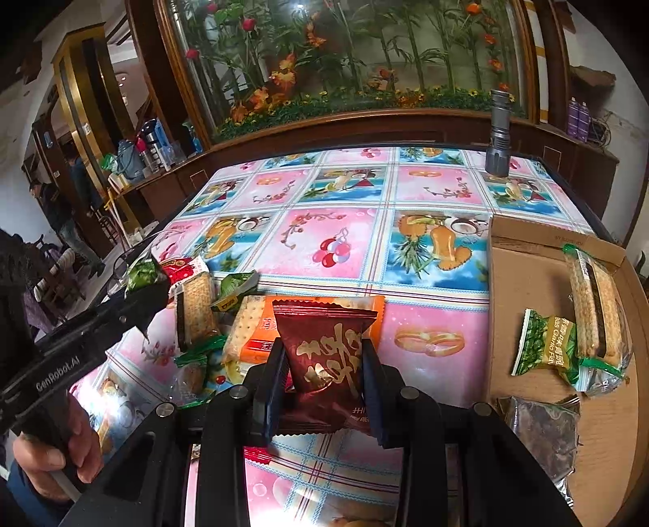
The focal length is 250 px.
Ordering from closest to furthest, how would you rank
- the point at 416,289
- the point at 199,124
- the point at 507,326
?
the point at 507,326, the point at 416,289, the point at 199,124

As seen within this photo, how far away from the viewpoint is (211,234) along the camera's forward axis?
362mm

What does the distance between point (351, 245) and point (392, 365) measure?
139 mm

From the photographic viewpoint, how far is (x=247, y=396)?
73mm

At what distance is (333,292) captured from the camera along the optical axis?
0.222 m

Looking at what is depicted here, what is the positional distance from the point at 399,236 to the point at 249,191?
319 millimetres

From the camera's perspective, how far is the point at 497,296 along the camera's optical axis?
17.4 cm

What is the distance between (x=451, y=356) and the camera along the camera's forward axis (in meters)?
0.155

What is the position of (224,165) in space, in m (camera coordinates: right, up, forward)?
(-0.556, 0.666, 1.262)

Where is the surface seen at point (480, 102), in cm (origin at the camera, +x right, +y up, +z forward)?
(76.1, 84.6, 77.4)

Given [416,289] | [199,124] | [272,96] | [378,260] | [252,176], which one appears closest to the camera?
[416,289]

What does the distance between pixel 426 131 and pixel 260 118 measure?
33.01 inches

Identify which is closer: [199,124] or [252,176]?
[252,176]

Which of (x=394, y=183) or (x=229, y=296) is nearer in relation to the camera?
(x=229, y=296)

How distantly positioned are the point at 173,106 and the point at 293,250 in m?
1.559

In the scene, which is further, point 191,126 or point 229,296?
point 191,126

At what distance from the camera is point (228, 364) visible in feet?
0.631

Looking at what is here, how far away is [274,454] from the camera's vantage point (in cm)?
13.4

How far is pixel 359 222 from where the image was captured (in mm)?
289

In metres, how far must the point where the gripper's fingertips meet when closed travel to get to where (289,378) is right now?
0.031

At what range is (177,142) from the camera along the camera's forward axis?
116.5 centimetres

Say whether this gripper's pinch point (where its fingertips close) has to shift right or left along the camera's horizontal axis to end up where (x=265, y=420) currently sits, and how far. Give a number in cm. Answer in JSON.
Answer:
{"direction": "left", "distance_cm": 1.8}

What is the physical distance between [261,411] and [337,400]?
3.8cm

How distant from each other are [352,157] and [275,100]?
3.032 ft

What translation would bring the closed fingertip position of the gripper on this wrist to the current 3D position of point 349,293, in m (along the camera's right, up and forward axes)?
(0.024, 0.024, 0.087)

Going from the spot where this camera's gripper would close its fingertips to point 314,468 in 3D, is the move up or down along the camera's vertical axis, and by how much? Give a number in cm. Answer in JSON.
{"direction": "down", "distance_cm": 8.2}

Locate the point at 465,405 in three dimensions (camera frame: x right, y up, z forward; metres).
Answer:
(0.095, -0.082, 0.127)
